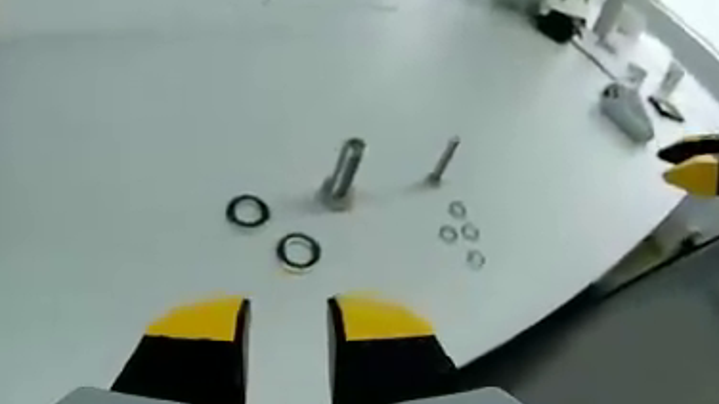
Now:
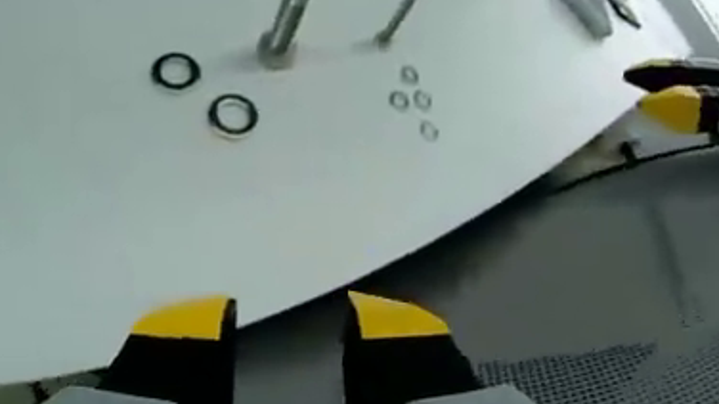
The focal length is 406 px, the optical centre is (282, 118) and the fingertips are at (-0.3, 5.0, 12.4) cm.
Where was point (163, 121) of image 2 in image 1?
[236, 256]
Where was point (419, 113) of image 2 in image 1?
[467, 244]
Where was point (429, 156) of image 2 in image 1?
[477, 282]
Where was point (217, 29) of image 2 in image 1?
[283, 175]
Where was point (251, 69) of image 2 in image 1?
[315, 211]
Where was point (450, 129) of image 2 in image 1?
[497, 255]
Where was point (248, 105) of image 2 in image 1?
[312, 243]
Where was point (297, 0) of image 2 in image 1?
[354, 151]
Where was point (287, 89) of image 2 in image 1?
[348, 228]
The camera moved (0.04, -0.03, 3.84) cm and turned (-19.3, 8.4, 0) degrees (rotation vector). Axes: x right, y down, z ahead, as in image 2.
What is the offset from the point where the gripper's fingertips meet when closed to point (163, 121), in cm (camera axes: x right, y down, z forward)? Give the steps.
Same point in image 1: (236, 256)
Lens distortion: too large to triangulate
Depth ≈ 26.6 cm
Right of the camera ≈ -8.0 cm
Down from the camera ≈ 0.2 cm
Offset = (right, down, depth) − fingertips = (-8.0, 0.2, 26.6) − (-0.3, 5.0, 12.4) = (-7.7, -4.8, 14.2) cm
Between the fingers? no
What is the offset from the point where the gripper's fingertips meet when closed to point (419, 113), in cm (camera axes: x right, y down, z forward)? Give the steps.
Same point in image 1: (467, 244)
Lens distortion: too large to triangulate
Depth ≈ 33.2 cm
Right of the camera ≈ 11.7 cm
Down from the camera ≈ -0.4 cm
Offset = (right, down, depth) − fingertips = (11.7, -0.4, 33.2) − (-0.3, 5.0, 12.4) = (12.0, -5.4, 20.8) cm
Between the fingers? no
